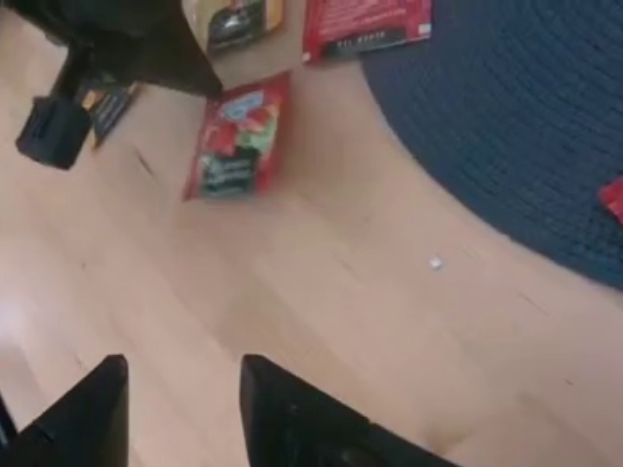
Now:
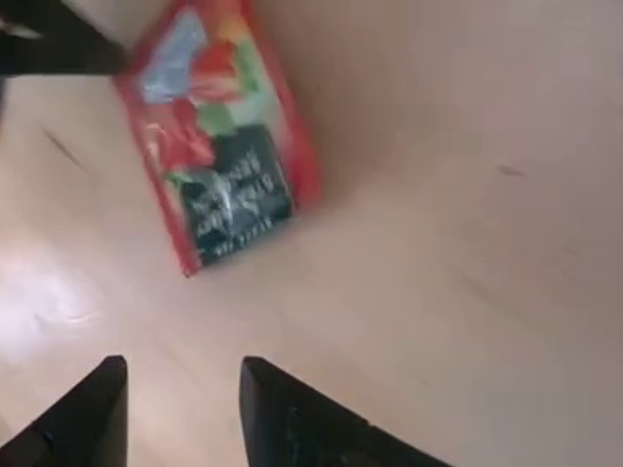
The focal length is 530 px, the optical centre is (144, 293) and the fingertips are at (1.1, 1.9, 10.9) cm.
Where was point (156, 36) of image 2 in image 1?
[239, 93]
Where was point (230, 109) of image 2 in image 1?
[251, 137]
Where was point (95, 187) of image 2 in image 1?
[157, 189]
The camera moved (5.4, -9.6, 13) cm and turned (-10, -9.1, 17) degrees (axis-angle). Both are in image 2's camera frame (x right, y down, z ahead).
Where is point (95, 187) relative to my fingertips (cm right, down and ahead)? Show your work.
Same point in image 1: (157, 189)
Lens distortion: small
With the camera's turn undone = (157, 189) rotated by (10, 9.1, -17) degrees = (197, 76)
Shift in y = 76 - 187 = -111 px
Pixels from centre = 76 - 293 = -217 px
Depth = (focal length × move down - pixels from centre × move ahead) / shift = (530 × (-9.6) - (-217) × 13) / (-111) = (-5088 - (-2821)) / (-111) = -2267 / (-111) = 20.4 cm
Right of the camera = (x - centre x) × depth / focal length = (95 - 144) × 20.4 / 530 = -1.9 cm
Down from the camera = (y - centre y) × depth / focal length = (187 - 293) × 20.4 / 530 = -4.1 cm
From the fingertips = (right, down, depth) - fingertips = (-1.9, -4.1, 20.4) - (1.1, 1.9, 10.9) = (-3.0, -6.0, 9.5) cm
Would the fingertips close on that exact spot? no
